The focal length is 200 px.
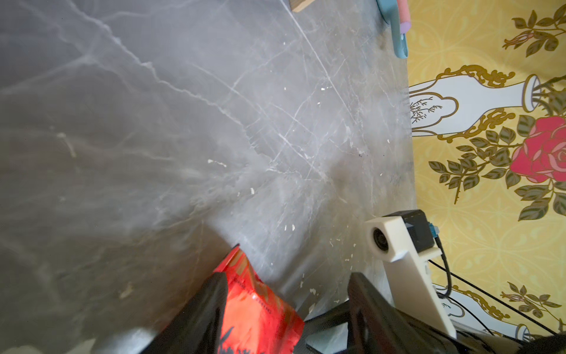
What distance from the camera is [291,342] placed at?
0.144 metres

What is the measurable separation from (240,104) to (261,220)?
0.077 m

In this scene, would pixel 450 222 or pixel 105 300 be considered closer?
pixel 105 300

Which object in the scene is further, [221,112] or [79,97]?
[221,112]

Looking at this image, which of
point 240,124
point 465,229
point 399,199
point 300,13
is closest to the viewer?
point 240,124

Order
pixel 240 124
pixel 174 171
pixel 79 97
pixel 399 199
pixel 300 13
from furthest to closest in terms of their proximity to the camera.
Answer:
1. pixel 399 199
2. pixel 300 13
3. pixel 240 124
4. pixel 174 171
5. pixel 79 97

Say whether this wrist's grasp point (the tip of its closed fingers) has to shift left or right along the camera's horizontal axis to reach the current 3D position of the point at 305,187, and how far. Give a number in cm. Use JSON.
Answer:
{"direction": "right", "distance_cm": 1.9}

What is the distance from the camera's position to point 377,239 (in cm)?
18.2

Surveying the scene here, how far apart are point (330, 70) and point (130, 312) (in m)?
0.238

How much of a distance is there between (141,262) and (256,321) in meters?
0.069

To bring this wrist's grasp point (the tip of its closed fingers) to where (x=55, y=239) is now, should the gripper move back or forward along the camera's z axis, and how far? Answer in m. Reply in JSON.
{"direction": "back", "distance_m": 0.022}

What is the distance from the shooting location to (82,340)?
7.8cm

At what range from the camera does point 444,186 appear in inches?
20.85

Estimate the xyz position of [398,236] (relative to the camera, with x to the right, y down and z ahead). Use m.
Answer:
(0.094, 0.050, 0.164)

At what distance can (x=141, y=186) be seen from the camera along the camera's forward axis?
0.093m

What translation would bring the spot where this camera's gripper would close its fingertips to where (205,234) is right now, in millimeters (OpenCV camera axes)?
(-46, -17, 19)

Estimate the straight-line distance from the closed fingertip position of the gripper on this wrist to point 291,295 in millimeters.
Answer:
85

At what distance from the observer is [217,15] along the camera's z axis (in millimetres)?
122

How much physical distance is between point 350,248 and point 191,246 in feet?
0.636

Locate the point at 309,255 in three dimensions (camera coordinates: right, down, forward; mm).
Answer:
(24, 73, 184)

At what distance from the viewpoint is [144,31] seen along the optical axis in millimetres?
94

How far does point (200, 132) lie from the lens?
0.371ft

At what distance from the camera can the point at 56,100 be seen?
0.074 m

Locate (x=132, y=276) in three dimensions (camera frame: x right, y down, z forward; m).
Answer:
(-0.069, 0.045, 0.090)

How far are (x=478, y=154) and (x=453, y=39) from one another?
0.837 feet

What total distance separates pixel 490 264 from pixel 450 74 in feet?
1.511

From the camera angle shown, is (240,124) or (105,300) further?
(240,124)
